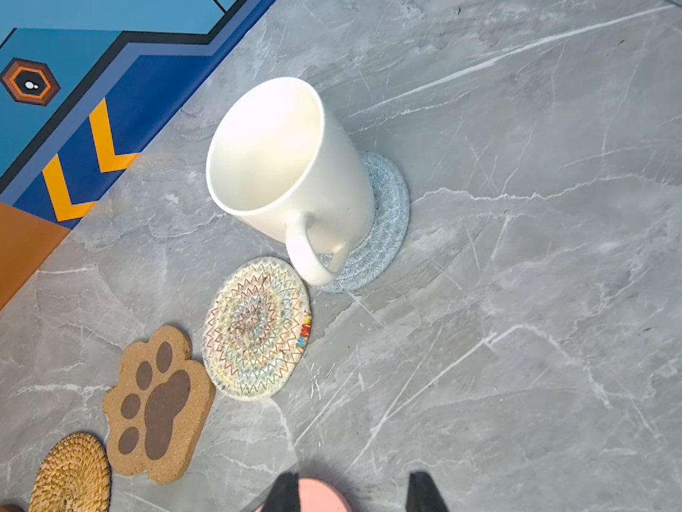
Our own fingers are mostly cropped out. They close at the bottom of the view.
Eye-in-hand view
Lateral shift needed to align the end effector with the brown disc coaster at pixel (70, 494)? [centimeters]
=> left by 25.4 cm
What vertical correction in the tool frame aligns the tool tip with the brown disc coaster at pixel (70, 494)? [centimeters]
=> down by 25.3 cm
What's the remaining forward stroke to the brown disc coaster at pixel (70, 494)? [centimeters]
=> roughly 17.9 cm
